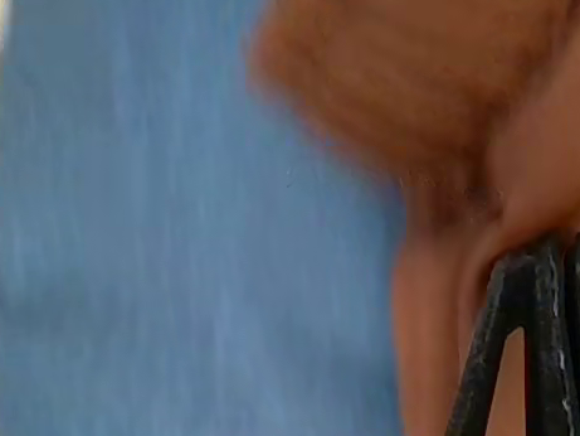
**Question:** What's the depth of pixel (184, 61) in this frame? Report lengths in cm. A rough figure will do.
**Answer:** Around 16 centimeters.

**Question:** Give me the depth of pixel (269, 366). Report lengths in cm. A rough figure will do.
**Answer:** Around 16 centimeters.

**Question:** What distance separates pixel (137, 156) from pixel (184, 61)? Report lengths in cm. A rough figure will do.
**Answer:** Around 2 centimeters.

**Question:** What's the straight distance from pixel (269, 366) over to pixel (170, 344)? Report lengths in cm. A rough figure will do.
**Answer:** Around 2 centimeters.

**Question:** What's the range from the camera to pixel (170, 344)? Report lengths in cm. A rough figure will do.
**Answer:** Around 17 centimeters.

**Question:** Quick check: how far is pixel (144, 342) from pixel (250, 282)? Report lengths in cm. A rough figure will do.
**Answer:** Around 3 centimeters.

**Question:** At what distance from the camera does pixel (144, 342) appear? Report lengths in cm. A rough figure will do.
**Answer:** Around 17 centimeters.

